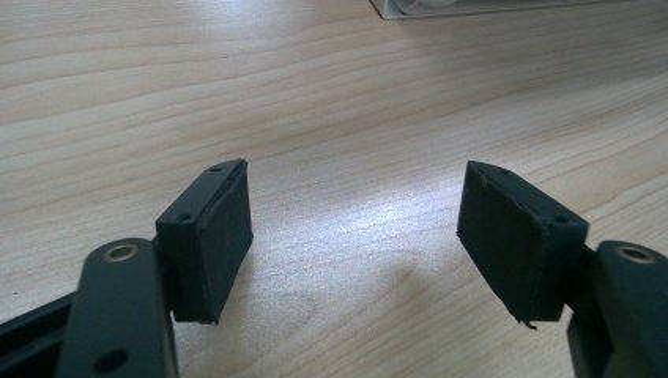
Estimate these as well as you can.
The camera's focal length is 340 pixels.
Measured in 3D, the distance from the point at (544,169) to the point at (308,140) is 11 cm.
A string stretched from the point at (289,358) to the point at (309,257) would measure 3 cm.
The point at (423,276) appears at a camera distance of 12 cm.
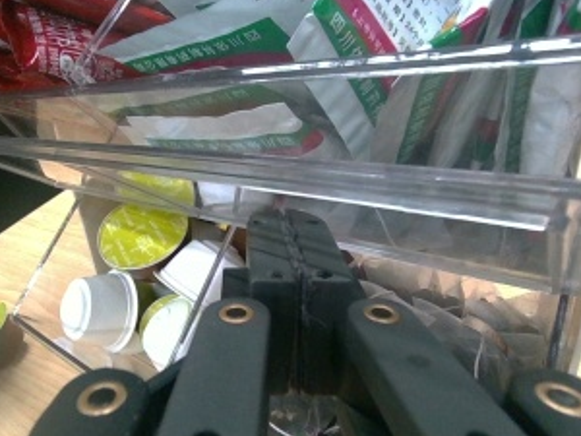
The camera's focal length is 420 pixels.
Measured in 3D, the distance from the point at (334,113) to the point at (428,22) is 4 cm.
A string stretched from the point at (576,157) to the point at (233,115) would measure 7 cm.
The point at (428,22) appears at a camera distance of 11 cm.
